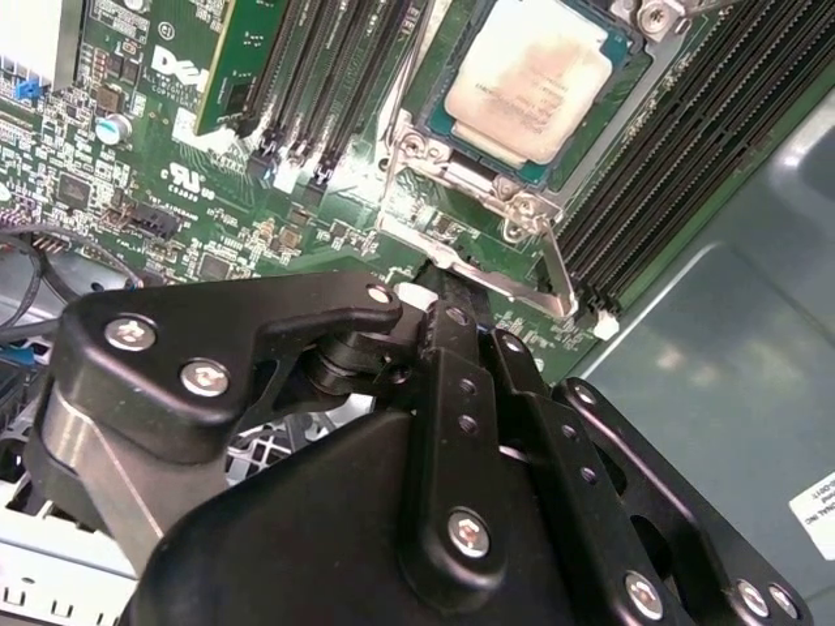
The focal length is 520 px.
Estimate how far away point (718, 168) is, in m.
0.18
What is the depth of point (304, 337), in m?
0.10
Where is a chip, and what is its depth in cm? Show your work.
Position in the image: (73, 192)
Endpoints: (57, 186), (89, 200)
Span in the image = √((89 − 57)² + (200 − 186)²) = 35 px
Physical span ≈ 1.3 cm
Distance = focal length × physical span ÷ span in the image = 520 × 1.3 ÷ 35 = 19.3 cm
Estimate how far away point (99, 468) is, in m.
0.07
